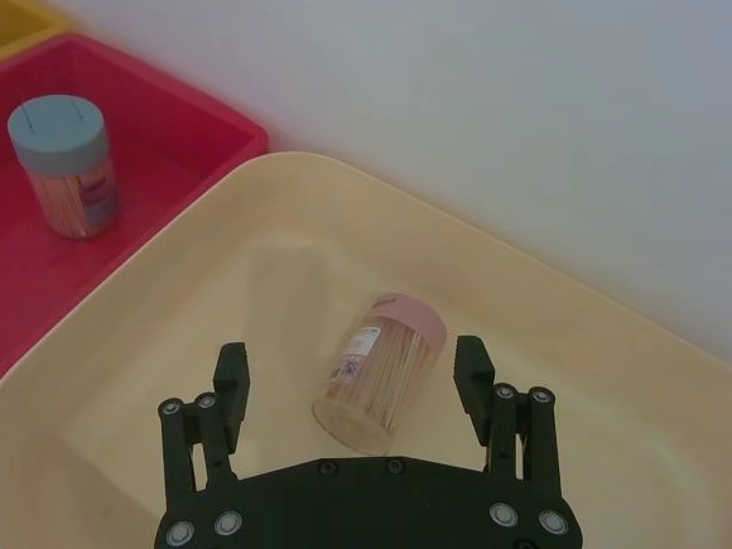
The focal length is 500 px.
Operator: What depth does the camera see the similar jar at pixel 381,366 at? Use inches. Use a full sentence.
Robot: The similar jar at pixel 381,366 has a depth from the camera of 10.4 in.
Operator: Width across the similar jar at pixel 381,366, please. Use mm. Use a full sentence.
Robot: The similar jar at pixel 381,366 has a width of 46 mm.
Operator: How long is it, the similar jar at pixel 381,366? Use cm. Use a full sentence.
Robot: Along its longest axis, the similar jar at pixel 381,366 measures 9.0 cm.
